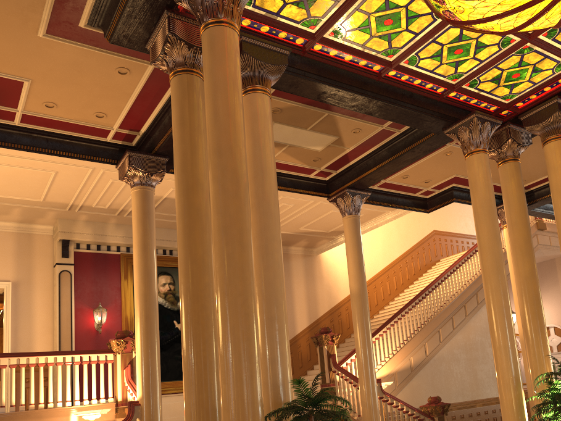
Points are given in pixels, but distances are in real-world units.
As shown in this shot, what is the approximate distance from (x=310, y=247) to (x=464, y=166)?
21.0 feet

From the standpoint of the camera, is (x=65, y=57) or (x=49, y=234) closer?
(x=65, y=57)

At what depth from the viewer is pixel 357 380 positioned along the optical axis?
401 inches

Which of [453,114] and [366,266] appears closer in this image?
[453,114]

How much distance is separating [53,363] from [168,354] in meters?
4.77

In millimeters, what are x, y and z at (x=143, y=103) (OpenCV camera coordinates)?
(-1947, -1478, 8092)

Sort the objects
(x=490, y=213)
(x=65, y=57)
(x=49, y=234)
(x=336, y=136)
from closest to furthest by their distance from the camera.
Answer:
(x=65, y=57) < (x=490, y=213) < (x=336, y=136) < (x=49, y=234)

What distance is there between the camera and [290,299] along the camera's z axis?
51.4ft

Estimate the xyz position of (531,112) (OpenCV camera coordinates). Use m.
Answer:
(3.85, -1.50, 8.40)

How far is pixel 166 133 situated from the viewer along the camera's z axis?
845 cm

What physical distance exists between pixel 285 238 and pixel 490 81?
824 cm

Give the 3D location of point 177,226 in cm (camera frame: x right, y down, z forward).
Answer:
(-103, 17, 550)

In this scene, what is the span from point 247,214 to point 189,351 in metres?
1.43

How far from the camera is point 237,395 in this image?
13.7 feet

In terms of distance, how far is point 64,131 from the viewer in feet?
28.4

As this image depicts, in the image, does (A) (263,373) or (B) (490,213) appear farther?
(B) (490,213)

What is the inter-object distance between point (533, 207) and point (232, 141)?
1055cm

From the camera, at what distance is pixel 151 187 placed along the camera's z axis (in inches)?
349

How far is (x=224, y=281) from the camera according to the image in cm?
452

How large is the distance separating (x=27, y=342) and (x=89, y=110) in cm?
626

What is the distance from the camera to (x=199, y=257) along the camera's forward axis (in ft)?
17.4

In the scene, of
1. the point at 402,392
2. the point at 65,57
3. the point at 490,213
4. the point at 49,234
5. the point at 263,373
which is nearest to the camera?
the point at 263,373

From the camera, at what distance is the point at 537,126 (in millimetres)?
8347
